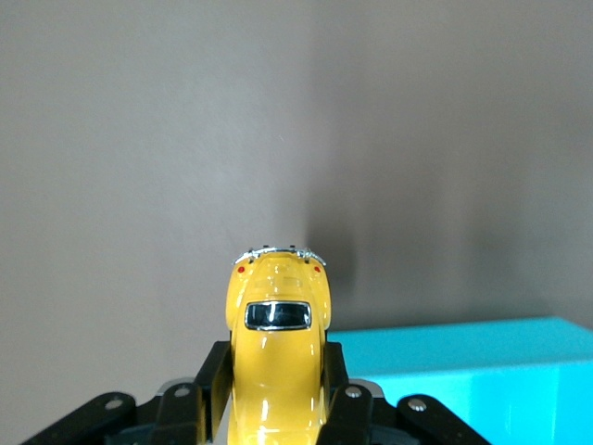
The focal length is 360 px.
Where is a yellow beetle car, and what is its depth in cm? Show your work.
Pixel: (279, 305)
Endpoints: (231, 345), (323, 345)
Size in the image = 323 - 231 = 92 px
Physical size ≈ 3.9 cm
Distance = focal length · physical size / size in the image = 360 · 3.9 / 92 = 15.3 cm
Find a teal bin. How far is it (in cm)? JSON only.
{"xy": [515, 377], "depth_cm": 38.9}
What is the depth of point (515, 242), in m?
0.368
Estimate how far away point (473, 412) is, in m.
0.391
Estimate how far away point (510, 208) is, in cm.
36.2
